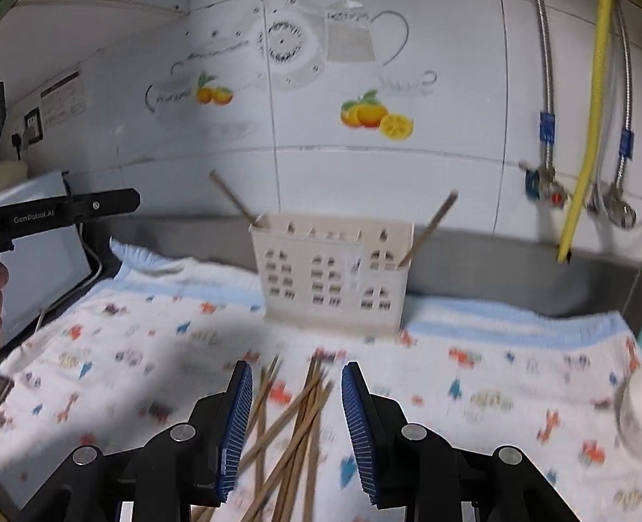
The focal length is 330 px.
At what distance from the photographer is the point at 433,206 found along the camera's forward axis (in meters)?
0.457

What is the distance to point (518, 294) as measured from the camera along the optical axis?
0.453 metres

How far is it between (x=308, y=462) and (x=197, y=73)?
542 mm

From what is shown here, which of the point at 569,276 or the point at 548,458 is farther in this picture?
the point at 569,276

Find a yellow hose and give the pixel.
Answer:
(597, 99)

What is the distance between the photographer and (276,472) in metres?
0.253

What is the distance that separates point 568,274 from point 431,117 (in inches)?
12.50

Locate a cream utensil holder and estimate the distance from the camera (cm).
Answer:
[329,275], 39.2 cm

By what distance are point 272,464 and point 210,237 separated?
0.383 m

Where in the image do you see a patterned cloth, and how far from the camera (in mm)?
[482, 390], 333 mm

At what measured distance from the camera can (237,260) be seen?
54.1 centimetres

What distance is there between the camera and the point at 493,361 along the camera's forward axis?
37.2 centimetres

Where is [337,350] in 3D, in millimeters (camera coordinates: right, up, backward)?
(21, -112, -405)

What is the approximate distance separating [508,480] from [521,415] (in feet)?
1.062

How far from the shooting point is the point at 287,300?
1.423 feet

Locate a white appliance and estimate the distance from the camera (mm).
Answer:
(36, 256), 448 mm

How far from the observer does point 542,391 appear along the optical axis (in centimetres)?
31.5

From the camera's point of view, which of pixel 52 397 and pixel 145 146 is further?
pixel 145 146

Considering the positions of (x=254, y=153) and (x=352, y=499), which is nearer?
(x=352, y=499)

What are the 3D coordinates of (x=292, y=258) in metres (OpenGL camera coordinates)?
(-0.034, 0.003, -0.396)

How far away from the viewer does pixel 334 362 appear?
1.265 ft
